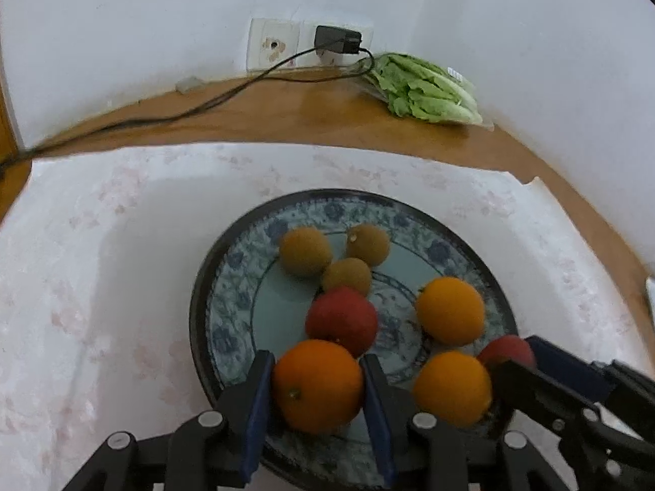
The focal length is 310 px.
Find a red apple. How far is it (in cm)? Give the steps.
Location: (341, 316)
Endpoints: (311, 305), (376, 332)
Apparent size = √((376 - 311)² + (332 - 305)²) = 70 px
True size ≈ 3.0 cm
Distance from the camera = focal length · true size / apparent size = 310 · 3.0 / 70 = 13.3 cm
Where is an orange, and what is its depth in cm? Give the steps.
Location: (316, 378)
Endpoints: (277, 405), (358, 365)
Apparent size = √((358 - 277)² + (405 - 365)²) = 90 px
True size ≈ 3.2 cm
Distance from the camera = focal length · true size / apparent size = 310 · 3.2 / 90 = 11.0 cm
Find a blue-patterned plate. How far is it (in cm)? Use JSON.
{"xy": [249, 307], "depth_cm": 14.5}
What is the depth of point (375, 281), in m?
0.171
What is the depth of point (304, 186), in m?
0.218
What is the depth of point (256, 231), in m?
0.164
